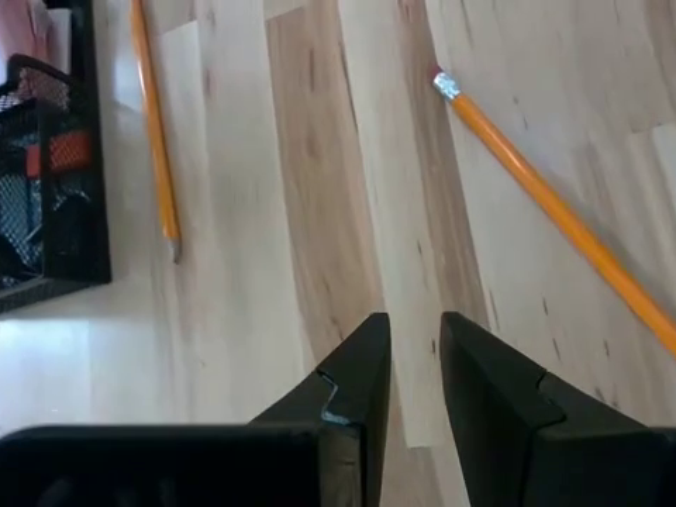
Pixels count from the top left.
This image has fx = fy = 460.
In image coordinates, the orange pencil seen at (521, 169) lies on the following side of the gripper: right.
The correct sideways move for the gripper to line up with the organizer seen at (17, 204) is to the left.
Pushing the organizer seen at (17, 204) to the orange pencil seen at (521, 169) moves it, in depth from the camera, closer
